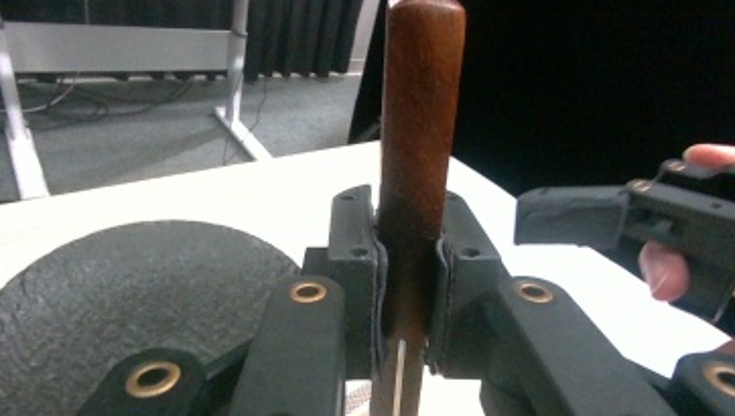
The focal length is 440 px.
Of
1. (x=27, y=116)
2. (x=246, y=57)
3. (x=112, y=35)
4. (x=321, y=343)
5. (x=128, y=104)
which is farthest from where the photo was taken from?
(x=246, y=57)

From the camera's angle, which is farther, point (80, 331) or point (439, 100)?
point (80, 331)

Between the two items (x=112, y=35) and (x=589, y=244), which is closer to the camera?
(x=589, y=244)

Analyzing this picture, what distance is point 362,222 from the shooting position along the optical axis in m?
0.09

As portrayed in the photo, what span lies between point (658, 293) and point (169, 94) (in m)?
2.14

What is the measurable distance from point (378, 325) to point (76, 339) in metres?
0.27

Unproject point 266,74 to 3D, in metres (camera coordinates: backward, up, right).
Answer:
(-2.384, 0.729, -0.549)

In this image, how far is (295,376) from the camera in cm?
5.6

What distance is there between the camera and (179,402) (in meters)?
0.05

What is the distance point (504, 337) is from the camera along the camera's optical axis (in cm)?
6.9

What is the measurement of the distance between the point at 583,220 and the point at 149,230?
12.12 inches

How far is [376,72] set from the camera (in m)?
1.54

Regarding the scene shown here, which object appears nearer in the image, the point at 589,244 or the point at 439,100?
the point at 439,100

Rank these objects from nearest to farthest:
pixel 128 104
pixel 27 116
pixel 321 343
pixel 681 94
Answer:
pixel 321 343 < pixel 681 94 < pixel 27 116 < pixel 128 104

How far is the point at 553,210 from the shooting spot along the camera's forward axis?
6.84 inches

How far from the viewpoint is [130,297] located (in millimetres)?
302

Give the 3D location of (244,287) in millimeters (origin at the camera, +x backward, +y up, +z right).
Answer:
(-332, -60, -94)

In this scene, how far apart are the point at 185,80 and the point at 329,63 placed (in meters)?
0.86

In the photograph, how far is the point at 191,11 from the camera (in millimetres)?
1900

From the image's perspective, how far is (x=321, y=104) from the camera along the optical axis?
230.7 centimetres

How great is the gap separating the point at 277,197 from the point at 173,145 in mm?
1367

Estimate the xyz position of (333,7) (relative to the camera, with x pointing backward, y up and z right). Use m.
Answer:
(-2.430, 1.111, -0.187)

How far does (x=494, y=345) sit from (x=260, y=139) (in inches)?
73.37
